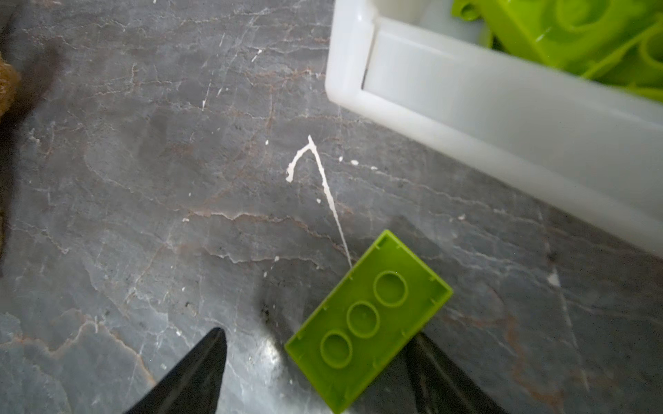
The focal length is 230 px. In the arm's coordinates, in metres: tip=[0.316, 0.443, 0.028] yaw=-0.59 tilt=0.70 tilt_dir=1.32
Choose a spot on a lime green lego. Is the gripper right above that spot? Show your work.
Lime green lego: at (390, 294)
Spot straight below the gripper: (317, 336)
Offset right in the picture ≈ 0.030 m
Offset up in the picture ≈ 0.018 m
Picture right, in the arm's axes = (cos(yaw), sin(yaw)) = (cos(-0.59), sin(-0.59)) = (0.831, -0.556)
Picture up, in the arm's axes = (-sin(yaw), cos(yaw)) = (0.556, 0.831)
Move = offset right * picture right + offset up * picture up = 0.030 * (0.831, -0.556) + 0.018 * (0.556, 0.831) = (0.035, -0.002) m
Goal = tip + move = (0.316, 0.443) + (0.035, -0.002) = (0.351, 0.441) m
Distance to move = sqrt(0.035^2 + (-0.002)^2) = 0.035 m
Lined up (within 0.02 m)? 0.035 >= 0.02, so no
